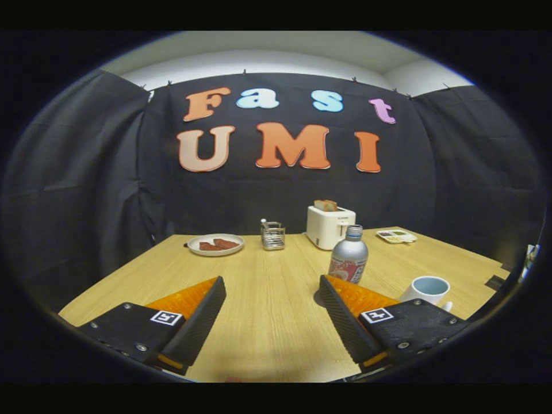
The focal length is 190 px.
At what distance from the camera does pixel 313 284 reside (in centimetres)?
37.2

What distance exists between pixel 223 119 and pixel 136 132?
1.499ft

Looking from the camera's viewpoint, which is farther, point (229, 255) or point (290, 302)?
point (229, 255)

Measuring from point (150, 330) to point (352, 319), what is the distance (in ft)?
0.329

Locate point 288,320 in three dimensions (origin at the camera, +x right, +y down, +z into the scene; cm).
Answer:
(2.3, 20.7, 24.9)

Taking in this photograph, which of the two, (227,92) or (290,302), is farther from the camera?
(227,92)

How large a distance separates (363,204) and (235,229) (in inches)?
23.35

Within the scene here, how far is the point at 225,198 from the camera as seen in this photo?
2.525ft

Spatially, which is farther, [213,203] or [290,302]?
[213,203]

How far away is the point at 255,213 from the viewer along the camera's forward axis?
2.575ft

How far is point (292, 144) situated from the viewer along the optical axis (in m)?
0.750

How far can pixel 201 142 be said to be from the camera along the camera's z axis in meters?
0.731

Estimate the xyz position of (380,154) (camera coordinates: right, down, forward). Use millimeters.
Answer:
(509, -292, 779)

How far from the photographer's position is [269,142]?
74.4cm

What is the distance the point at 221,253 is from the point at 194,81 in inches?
37.10

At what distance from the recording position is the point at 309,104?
0.727 meters

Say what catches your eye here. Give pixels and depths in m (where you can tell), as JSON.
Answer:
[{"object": "white toaster", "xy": [330, 225], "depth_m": 0.569}, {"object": "white cup", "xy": [429, 289]}, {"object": "small wire holder", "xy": [273, 234]}, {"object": "small flat tray", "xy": [397, 236]}, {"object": "plate", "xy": [215, 244]}, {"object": "silver bottle", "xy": [348, 255], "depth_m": 0.283}]

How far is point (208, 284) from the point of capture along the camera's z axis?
0.127 m
